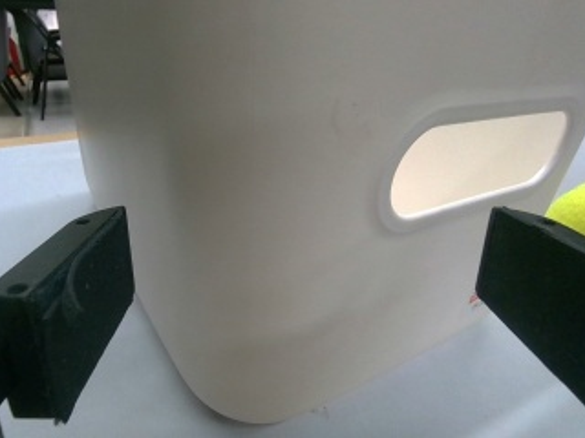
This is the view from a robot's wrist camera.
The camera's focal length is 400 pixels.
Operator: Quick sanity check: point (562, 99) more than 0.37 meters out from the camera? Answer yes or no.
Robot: No.
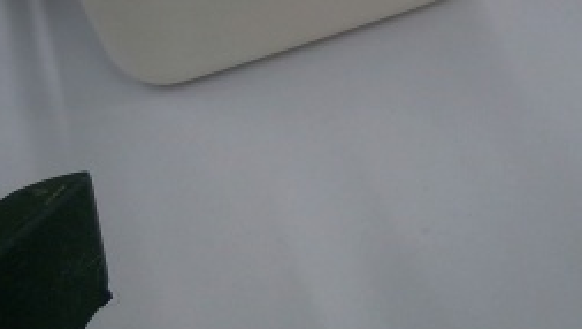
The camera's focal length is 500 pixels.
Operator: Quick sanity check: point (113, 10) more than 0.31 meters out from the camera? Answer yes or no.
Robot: No.
